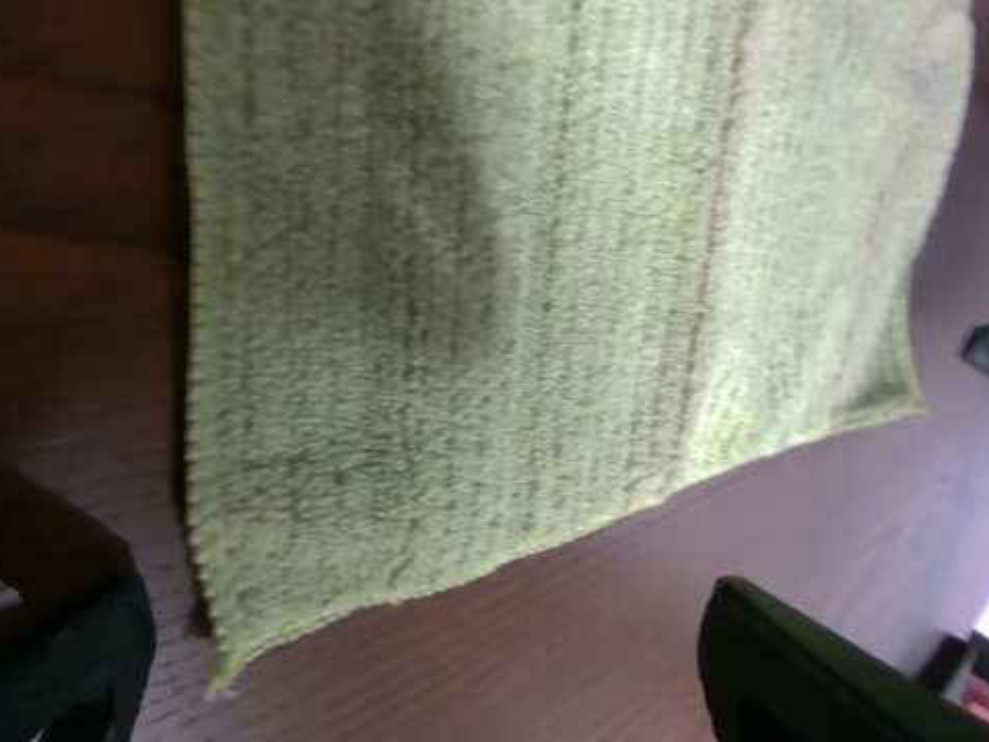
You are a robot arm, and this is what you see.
To line the hand up with the cloth @ (563, 207), how far left or right, and how far up or down (centimeters)?
3.0 cm to the right, 4.2 cm up
find the forward offset of the cloth @ (563, 207) from the fingertips along the tool axis
[centimeters]
6.7 cm
